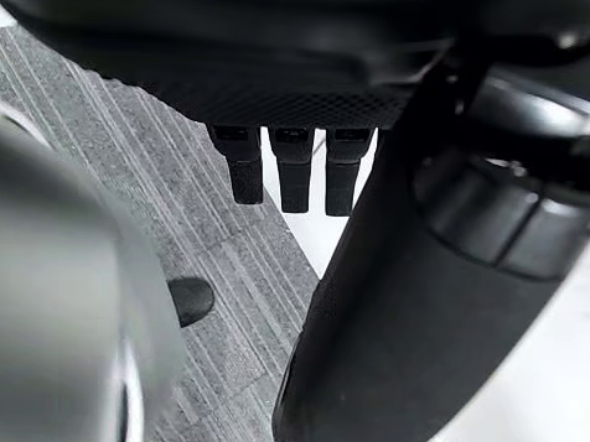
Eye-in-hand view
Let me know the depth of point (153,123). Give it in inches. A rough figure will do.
Point (153,123) appears at a camera distance of 24 in.
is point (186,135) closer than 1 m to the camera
Yes.
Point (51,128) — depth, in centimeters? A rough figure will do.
In camera coordinates, point (51,128) has a depth of 57 cm.
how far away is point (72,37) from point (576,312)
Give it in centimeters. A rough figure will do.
distance from point (576,312) to point (72,37) is roughly 27 cm
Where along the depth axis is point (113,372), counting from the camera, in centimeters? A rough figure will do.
Along the camera's viewing axis, point (113,372) is 12 cm out.
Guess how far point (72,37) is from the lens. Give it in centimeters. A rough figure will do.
Point (72,37) lies at roughly 5 cm from the camera.
